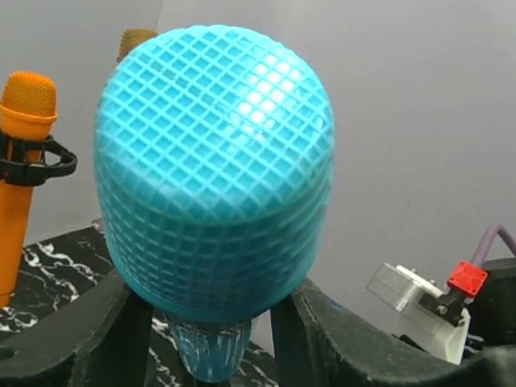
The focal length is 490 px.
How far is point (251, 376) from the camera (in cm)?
69.5
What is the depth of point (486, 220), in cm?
55.5
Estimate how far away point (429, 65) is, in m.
0.553
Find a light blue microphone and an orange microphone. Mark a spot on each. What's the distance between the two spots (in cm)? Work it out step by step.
Light blue microphone: at (215, 125), depth ≈ 6.8 cm
Orange microphone: at (26, 108), depth ≈ 41.0 cm
Gap in the image plane ≈ 17.7 cm
Depth gap = 41.0 - 6.8 = 34.2 cm
Distance = sqrt(gap in the image plane^2 + depth gap^2) = sqrt(17.7^2 + 34.2^2) = 38.5 cm
